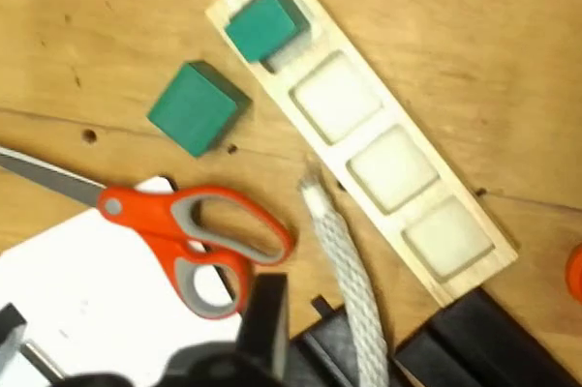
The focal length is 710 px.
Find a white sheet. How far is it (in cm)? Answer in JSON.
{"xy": [102, 280], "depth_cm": 45.6}
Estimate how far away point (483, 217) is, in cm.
39.5
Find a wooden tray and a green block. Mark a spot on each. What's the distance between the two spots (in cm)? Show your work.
Wooden tray: at (367, 130), depth ≈ 39.7 cm
Green block: at (264, 26), depth ≈ 37.3 cm
Offset in the image plane ≈ 7.5 cm
Depth offset = 39.7 - 37.3 = 2.4 cm
Total distance = sqrt(offset in the image plane^2 + depth offset^2) = sqrt(7.5^2 + 2.4^2) = 7.9 cm
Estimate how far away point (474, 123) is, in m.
0.392
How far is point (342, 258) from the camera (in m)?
0.404
